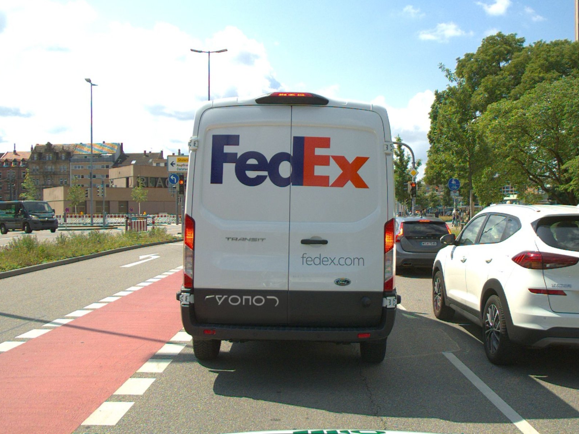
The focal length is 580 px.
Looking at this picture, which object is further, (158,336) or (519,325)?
(158,336)

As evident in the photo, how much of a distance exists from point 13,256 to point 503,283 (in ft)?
42.7

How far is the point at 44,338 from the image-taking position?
701 cm

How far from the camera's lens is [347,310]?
5068mm

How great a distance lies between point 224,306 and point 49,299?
19.8 ft

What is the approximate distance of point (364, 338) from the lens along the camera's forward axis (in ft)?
16.6

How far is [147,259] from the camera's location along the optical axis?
59.0 feet

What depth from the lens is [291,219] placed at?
5.15 m

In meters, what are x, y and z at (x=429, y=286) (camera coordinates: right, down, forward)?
(3.00, 1.42, 12.49)

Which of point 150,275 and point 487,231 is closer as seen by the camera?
point 487,231

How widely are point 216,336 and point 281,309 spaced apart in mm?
619

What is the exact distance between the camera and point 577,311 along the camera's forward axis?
5313mm

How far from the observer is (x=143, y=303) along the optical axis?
981 cm

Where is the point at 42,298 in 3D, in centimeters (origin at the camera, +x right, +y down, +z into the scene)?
(-428, 134, 1029)

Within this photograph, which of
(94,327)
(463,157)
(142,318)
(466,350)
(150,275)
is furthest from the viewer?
(463,157)

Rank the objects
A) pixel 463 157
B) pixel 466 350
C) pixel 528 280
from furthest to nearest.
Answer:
1. pixel 463 157
2. pixel 466 350
3. pixel 528 280

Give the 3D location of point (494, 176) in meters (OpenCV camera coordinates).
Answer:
(10.86, -2.04, 30.54)

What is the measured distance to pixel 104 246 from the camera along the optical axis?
20984 mm

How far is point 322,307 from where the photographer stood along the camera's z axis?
16.7ft

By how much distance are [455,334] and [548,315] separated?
2.27 meters

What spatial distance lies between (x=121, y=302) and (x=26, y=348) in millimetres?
3267

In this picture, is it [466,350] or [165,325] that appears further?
[165,325]

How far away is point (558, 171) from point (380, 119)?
100 feet
